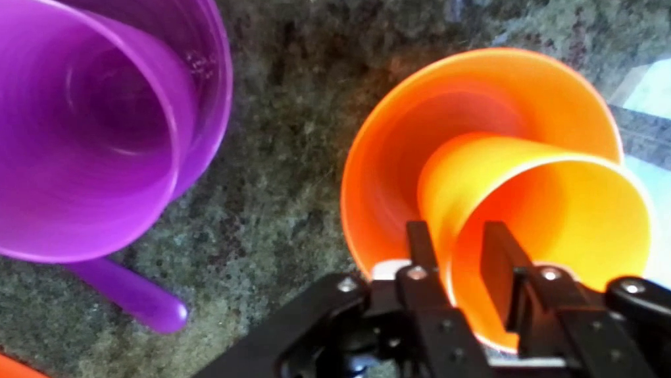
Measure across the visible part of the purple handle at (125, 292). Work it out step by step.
Physical size ≈ 1.9 cm
Opposite edges: (118, 305), (136, 274)
Size in pixels = sqrt((136 - 118)^2 + (305 - 274)^2) = 36 px
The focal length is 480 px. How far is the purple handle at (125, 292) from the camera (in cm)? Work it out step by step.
Distance = focal length * physical size / size in pixels = 480 * 1.9 / 36 = 25.3 cm
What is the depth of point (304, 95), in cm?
22.5
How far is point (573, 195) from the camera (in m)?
0.21
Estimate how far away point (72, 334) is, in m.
0.25
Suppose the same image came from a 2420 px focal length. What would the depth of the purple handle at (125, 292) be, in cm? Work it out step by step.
Distance = focal length * physical size / size in pixels = 2420 * 1.9 / 36 = 127.7 cm
